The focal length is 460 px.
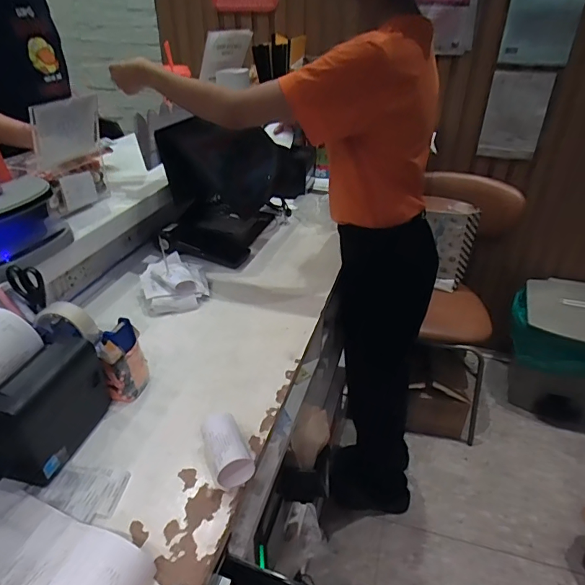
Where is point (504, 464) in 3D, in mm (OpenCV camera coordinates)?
(758, 614, 1627)

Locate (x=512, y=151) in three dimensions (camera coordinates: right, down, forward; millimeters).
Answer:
(906, -580, 1873)

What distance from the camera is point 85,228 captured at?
80.8 cm

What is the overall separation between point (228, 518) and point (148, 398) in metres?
0.216

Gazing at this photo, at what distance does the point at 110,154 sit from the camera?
3.513 feet

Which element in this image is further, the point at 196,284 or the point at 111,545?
the point at 196,284

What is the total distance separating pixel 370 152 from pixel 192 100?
321 mm

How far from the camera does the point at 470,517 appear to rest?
1439 mm

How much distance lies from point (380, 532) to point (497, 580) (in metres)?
0.332

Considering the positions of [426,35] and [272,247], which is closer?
[426,35]

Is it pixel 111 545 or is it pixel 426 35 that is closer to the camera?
pixel 111 545

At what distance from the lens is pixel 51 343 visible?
567 mm

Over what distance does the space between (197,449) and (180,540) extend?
0.382ft

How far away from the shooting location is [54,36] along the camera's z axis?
1157 mm

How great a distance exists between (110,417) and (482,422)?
5.195 ft

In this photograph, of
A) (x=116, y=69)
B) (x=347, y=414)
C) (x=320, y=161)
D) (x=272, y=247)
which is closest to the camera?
(x=116, y=69)

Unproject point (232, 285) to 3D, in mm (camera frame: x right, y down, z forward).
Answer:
(-121, -14, 921)

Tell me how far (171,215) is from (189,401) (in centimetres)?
49.9

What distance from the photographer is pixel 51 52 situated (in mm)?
1132

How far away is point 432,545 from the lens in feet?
4.399

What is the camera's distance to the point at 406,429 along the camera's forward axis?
1678 mm

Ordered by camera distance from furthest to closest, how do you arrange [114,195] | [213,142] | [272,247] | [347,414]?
[347,414], [213,142], [272,247], [114,195]

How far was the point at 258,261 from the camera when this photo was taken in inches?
40.00
